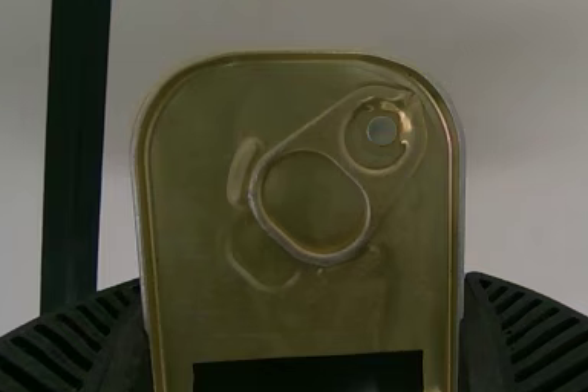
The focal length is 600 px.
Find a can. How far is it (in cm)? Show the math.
Position in the image: (299, 182)
Opposite edges: (146, 321), (458, 321)
Size in pixels = 458 - 146 = 312 px
True size ~ 5.3 cm
Distance = focal length * true size / size in pixels = 600 * 5.3 / 312 = 10.2 cm
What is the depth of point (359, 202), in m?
0.103
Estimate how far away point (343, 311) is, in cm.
10.4
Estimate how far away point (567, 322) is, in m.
0.098
